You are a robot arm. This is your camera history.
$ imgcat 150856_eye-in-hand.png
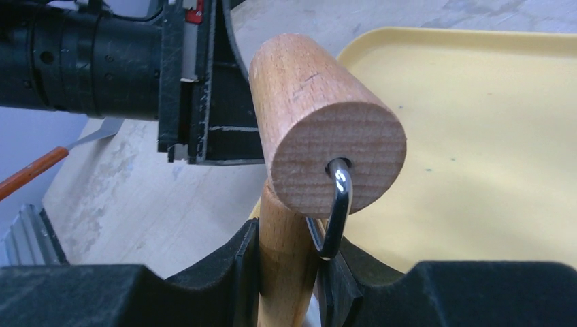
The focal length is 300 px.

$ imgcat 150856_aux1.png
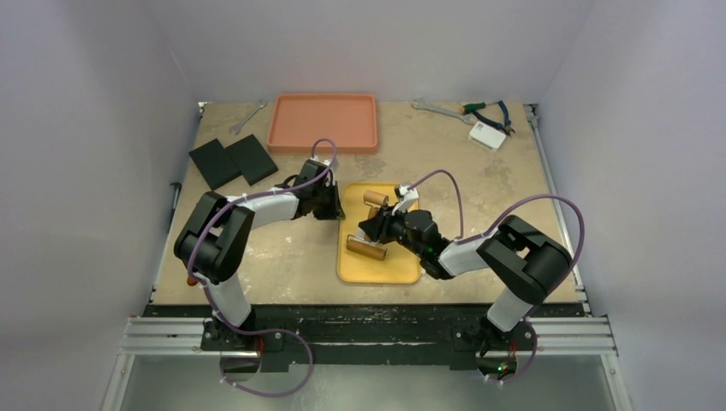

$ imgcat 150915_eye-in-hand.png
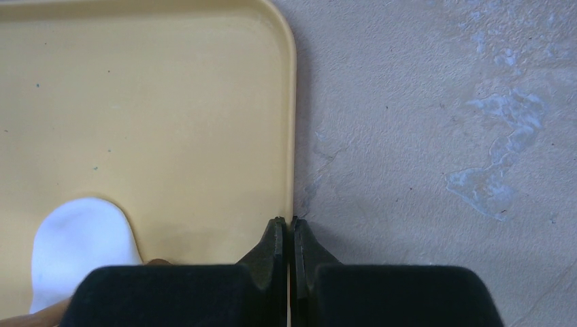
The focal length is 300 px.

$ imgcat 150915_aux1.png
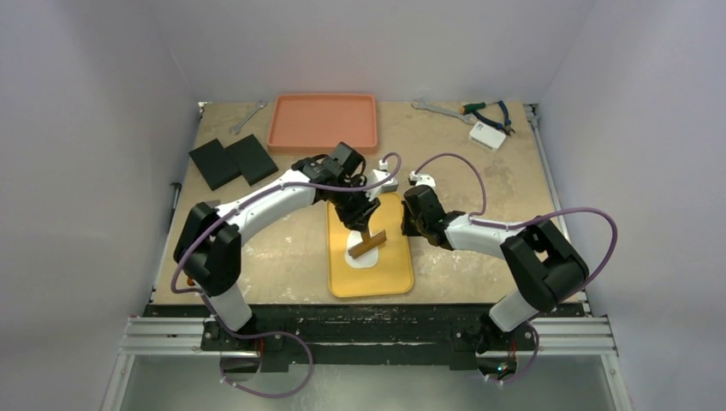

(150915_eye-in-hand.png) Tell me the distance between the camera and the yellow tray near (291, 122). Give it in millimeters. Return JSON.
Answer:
{"answer_mm": 147}
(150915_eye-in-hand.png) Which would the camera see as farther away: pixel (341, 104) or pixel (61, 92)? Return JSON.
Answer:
{"answer": "pixel (61, 92)"}
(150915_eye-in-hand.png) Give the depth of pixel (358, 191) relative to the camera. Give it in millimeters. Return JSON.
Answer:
{"answer_mm": 148}
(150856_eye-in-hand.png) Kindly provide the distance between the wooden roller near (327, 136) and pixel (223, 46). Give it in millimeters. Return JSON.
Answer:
{"answer_mm": 133}
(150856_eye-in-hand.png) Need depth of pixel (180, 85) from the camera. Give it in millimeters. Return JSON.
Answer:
{"answer_mm": 155}
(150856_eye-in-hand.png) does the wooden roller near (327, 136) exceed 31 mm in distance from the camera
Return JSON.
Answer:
{"answer": true}
